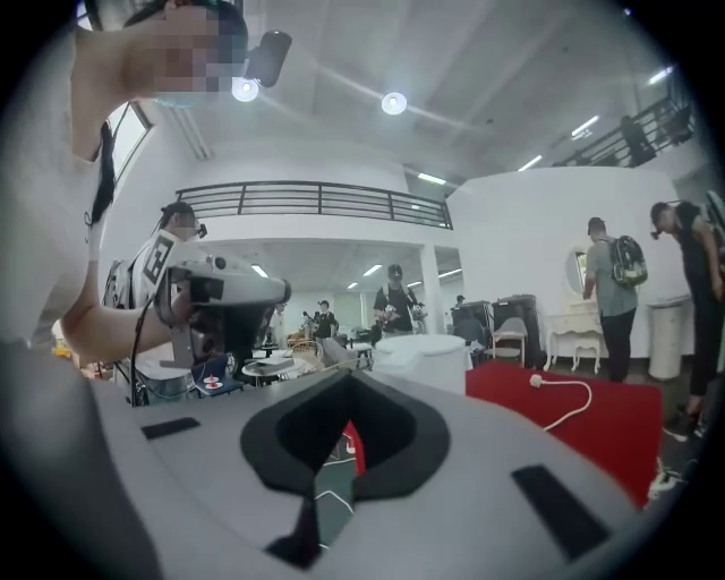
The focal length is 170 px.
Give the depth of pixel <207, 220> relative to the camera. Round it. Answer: Its depth is about 221 centimetres.
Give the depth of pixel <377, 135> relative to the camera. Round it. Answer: Its depth is about 304 centimetres.
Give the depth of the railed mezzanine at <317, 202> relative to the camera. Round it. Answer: Its depth is about 283 centimetres.
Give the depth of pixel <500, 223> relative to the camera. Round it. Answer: Its depth is about 224 centimetres.
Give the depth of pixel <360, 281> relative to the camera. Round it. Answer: Its depth is about 512 centimetres.
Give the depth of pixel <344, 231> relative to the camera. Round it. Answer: Its depth is about 279 centimetres.
